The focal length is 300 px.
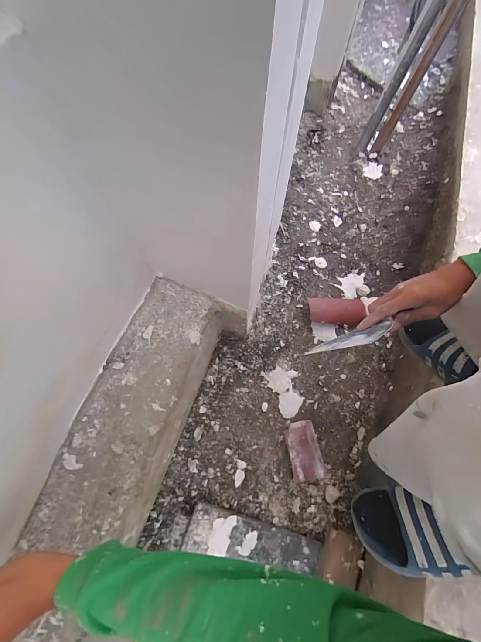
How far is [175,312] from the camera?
601mm

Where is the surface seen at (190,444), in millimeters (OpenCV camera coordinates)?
(-112, 281, 694)

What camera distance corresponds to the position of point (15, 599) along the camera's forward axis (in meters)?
0.31

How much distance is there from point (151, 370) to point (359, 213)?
748 mm

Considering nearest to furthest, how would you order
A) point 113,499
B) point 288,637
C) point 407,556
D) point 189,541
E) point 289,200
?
point 288,637 → point 407,556 → point 113,499 → point 189,541 → point 289,200

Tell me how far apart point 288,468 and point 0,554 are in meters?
0.51

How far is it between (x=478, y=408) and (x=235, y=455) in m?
0.63

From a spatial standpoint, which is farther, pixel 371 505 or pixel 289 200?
pixel 289 200

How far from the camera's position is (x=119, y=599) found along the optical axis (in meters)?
0.30

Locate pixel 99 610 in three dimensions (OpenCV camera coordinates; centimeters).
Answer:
(-13.8, 28.5, 30.8)

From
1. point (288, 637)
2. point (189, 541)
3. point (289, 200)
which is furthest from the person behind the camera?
point (289, 200)

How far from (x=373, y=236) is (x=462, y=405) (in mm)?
816

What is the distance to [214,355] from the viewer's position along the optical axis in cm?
78.4

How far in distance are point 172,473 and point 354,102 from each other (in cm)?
122.9

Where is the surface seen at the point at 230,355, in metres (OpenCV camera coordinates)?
(-0.022, 0.090, 0.786)

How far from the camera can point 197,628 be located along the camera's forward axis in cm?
27.6

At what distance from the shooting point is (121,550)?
35.0cm

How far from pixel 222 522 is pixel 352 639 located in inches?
18.12

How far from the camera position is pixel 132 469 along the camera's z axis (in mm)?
501

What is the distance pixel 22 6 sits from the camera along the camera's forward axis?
23.1cm

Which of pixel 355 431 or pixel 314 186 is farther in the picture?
pixel 314 186

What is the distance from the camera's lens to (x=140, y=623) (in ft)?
0.96

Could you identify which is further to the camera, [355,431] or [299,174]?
[299,174]
